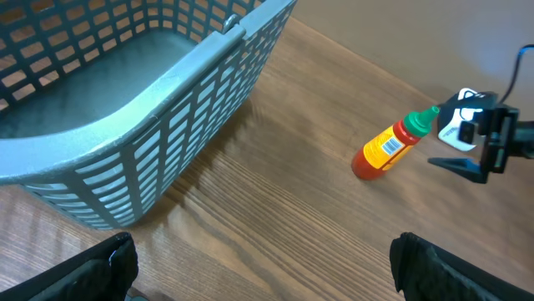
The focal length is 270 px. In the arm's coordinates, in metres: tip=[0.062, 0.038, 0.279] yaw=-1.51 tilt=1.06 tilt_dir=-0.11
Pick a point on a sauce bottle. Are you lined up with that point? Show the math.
Sauce bottle: pixel (386, 149)
Where the gripper would land if lowered straight down: below the picture
Error right in the picture ≈ 0.263 m
Error up in the picture ≈ 0.220 m
Picture right, in the arm's axes = (cos(yaw), sin(yaw)) = (cos(-1.51), sin(-1.51)) = (0.061, -0.998)
Picture up, in the arm's axes = (-sin(yaw), cos(yaw)) = (0.998, 0.061)
Move = error right × picture right + error up × picture up = 0.263 × (0.061, -0.998) + 0.220 × (0.998, 0.061) = (0.236, -0.249) m
Target = tip + move = (0.062, 0.038) + (0.236, -0.249) = (0.298, -0.211) m
Length of the move = √(0.236² + (-0.249)²) = 0.343 m
Lined up (within 0.02 m)? 0.343 ≥ 0.02, so no
